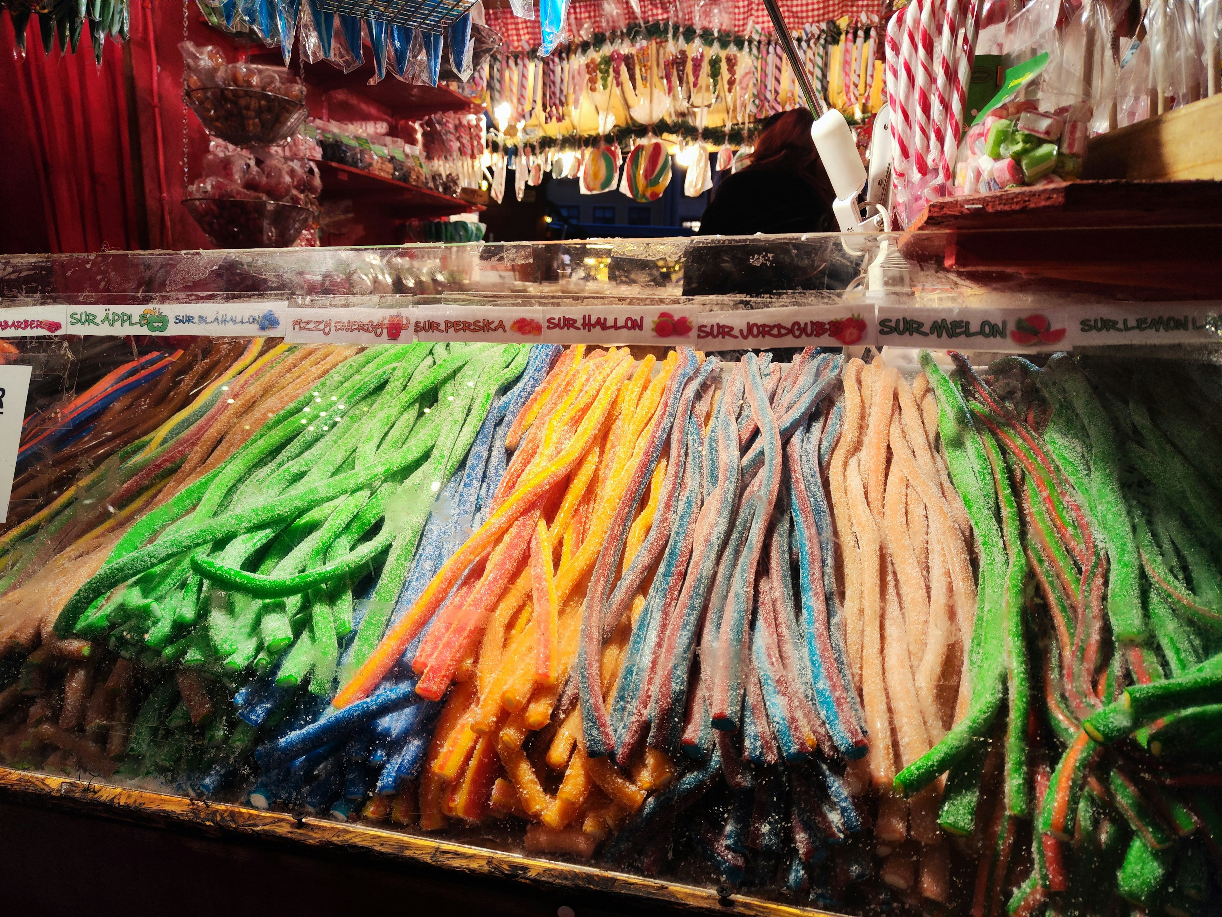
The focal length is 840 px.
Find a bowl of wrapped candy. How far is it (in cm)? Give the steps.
Pixel: (253, 198)
Edge pixels: (186, 198), (317, 201)
Size in pixels = √((317 − 186)² + (201 − 198)²) = 131 px
True size ≈ 19.6 cm
Distance = focal length × true size ÷ size in pixels = 840 × 19.6 ÷ 131 = 125.7 cm
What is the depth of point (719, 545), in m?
0.607
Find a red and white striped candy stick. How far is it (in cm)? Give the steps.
Pixel: (897, 99)
Edge pixels: (893, 14), (901, 176)
Size in pixels = √((901 − 893)² + (176 − 14)²) = 162 px
True size ≈ 14.5 cm
Distance = focal length × true size ÷ size in pixels = 840 × 14.5 ÷ 162 = 75.2 cm
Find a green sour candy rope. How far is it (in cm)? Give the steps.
Pixel: (987, 589)
Edge pixels: (932, 358), (951, 765)
Size in pixels = √((951 − 932)² + (765 − 358)²) = 407 px
True size ≈ 26.6 cm
Distance = focal length × true size ÷ size in pixels = 840 × 26.6 ÷ 407 = 54.9 cm
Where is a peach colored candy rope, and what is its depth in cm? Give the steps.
Pixel: (483, 544)
Edge pixels: (339, 706), (629, 358)
Size in pixels = √((629 − 339)² + (706 − 358)²) = 453 px
True size ≈ 33.9 cm
Distance = focal length × true size ÷ size in pixels = 840 × 33.9 ÷ 453 = 62.9 cm
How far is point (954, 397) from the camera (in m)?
0.670
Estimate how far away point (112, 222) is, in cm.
161.5
